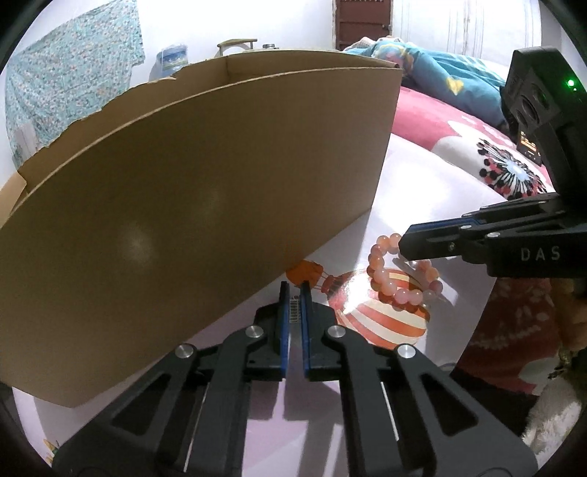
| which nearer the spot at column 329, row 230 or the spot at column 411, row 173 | The spot at column 329, row 230. |
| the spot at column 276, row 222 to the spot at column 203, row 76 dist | 230 mm. |
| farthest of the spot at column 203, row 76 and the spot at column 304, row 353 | The spot at column 203, row 76. |
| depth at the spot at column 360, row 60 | 109 mm. |
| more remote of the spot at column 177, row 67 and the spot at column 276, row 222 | The spot at column 177, row 67. |
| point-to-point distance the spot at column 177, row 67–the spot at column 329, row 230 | 1869 mm. |
